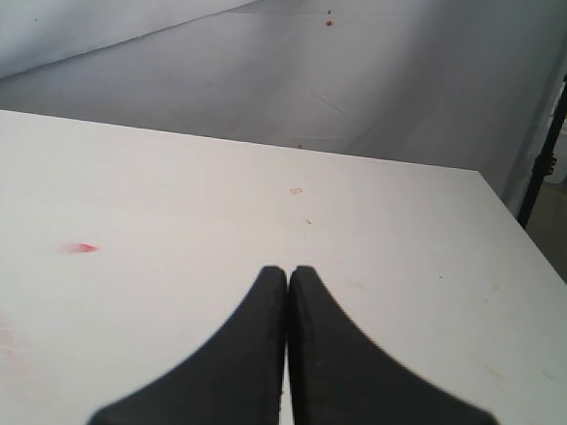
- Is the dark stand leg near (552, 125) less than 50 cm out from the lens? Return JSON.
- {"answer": false}
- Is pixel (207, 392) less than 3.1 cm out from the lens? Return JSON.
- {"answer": false}
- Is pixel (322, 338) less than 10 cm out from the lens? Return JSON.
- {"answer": true}
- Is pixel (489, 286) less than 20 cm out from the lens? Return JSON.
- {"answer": false}
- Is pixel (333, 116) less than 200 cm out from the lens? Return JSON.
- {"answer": true}
